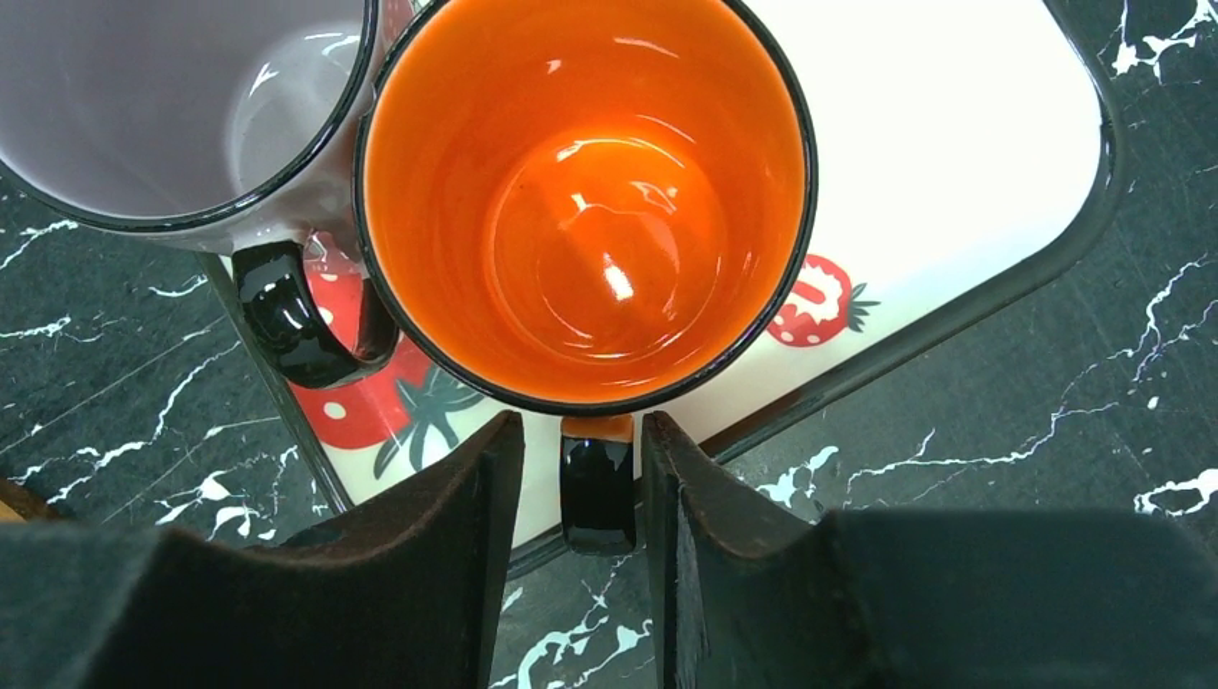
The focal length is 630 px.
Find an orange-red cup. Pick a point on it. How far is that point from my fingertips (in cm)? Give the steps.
Where the fingertips would meet: pixel (577, 424), depth: about 14.9 cm
Orange-red cup: pixel (585, 158), depth: about 15.3 cm
Forward = object depth - fingertip depth = 15.3 - 14.9 = 0.4 cm
Right of the fingertips: about 0.2 cm
Down from the fingertips: about -6.5 cm
Distance = sqrt(forward^2 + right^2 + down^2) = sqrt(0.4^2 + 0.2^2 + (-6.5)^2) = 6.5 cm
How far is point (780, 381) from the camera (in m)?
0.19
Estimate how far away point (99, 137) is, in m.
0.14
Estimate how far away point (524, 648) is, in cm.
20.4
